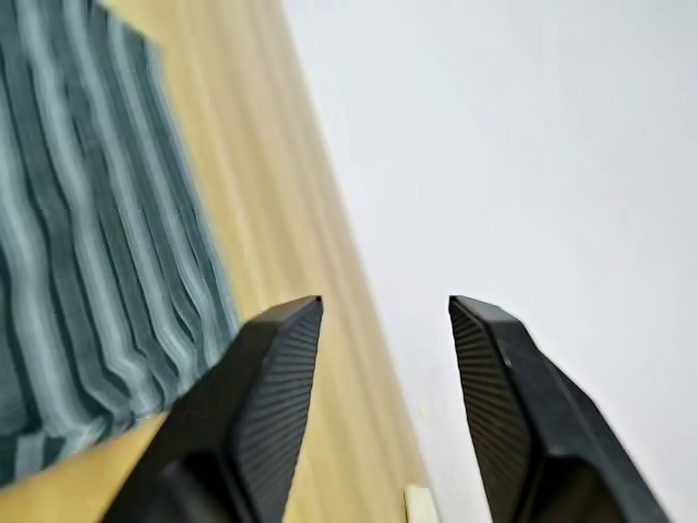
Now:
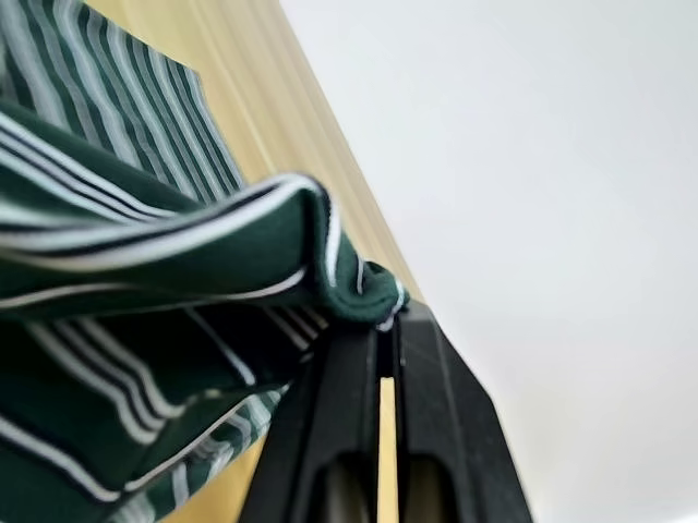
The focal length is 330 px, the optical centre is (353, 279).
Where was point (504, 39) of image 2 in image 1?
[493, 112]
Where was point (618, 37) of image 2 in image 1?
[601, 127]
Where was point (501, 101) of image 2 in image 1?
[483, 169]
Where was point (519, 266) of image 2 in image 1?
hidden
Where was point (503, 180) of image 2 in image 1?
[477, 243]
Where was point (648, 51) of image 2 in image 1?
[627, 144]
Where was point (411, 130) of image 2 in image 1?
[396, 180]
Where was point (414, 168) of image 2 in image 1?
[395, 217]
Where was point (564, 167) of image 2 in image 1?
[536, 240]
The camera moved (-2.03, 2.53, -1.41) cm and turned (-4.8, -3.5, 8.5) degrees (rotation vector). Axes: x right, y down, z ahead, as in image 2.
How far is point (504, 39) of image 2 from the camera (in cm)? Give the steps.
In image 1: (493, 112)
Lens distortion: small
Without the rotation = (493, 112) rotated by (4.8, 3.5, -8.5) degrees = (495, 48)
Parallax in x = 495 - 504 = -9 px, too small to triangulate
Depth by eye ≈ 52.9 cm
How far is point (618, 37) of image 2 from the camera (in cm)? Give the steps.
In image 1: (601, 127)
Lens distortion: small
Without the rotation = (601, 127) rotated by (4.8, 3.5, -8.5) degrees = (617, 43)
Parallax in y = 43 - 37 = 6 px, too small to triangulate
Depth by eye ≈ 48.4 cm
